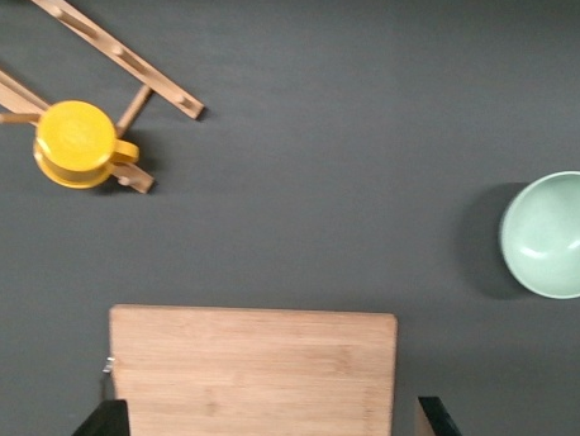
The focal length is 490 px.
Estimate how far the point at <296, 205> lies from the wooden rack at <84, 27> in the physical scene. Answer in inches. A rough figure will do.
approximately 11 in
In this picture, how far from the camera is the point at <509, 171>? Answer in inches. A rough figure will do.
approximately 22 in
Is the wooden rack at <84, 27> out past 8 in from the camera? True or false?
true
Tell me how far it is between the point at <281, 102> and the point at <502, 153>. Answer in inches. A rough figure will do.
approximately 10 in
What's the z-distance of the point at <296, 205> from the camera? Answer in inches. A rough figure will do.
approximately 22 in
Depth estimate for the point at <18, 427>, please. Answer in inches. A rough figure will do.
approximately 24 in
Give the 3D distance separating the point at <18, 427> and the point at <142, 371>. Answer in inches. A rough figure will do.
approximately 7 in
